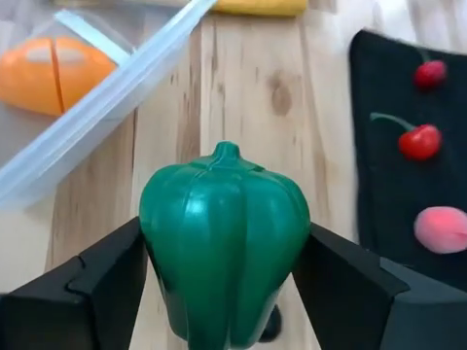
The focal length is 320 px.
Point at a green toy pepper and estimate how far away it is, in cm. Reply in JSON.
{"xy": [226, 212], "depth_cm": 7.3}
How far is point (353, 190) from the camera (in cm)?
24.1
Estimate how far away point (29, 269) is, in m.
0.174
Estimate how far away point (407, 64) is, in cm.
27.6
